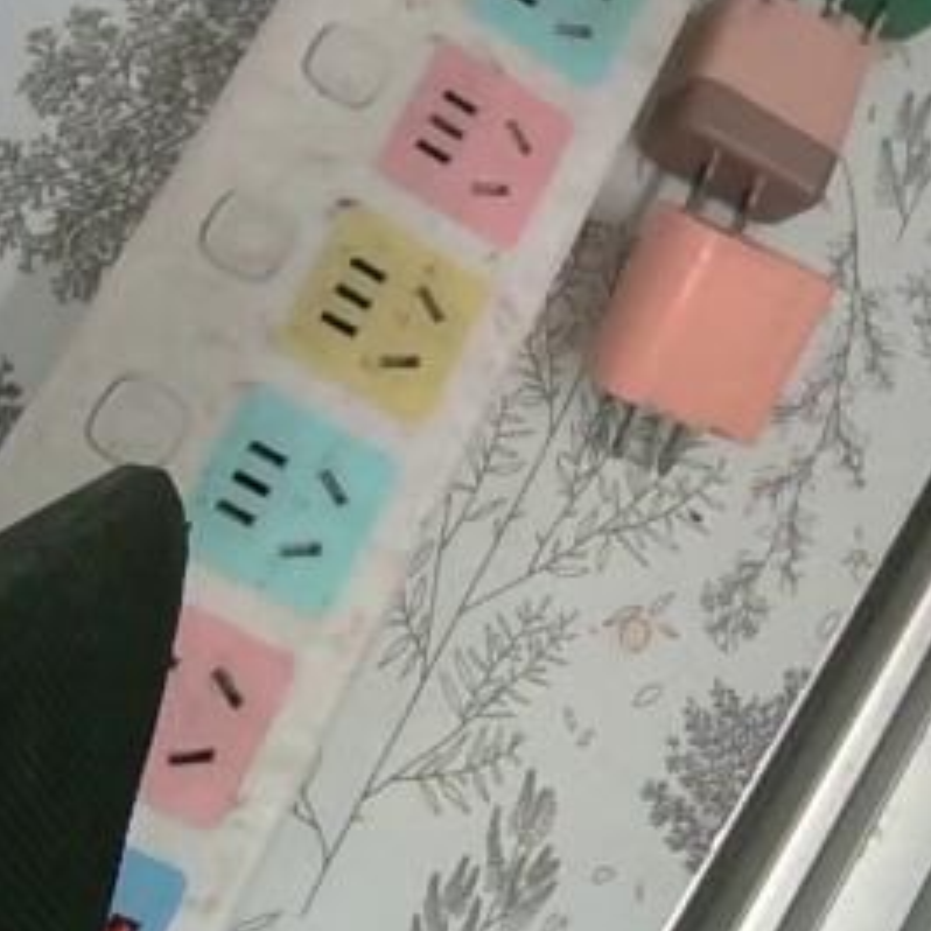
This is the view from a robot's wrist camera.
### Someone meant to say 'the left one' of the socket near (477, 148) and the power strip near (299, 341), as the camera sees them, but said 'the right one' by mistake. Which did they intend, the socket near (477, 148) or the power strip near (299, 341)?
the power strip

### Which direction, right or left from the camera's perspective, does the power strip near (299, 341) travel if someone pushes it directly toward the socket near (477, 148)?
right

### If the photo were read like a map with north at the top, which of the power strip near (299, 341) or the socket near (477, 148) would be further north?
the socket

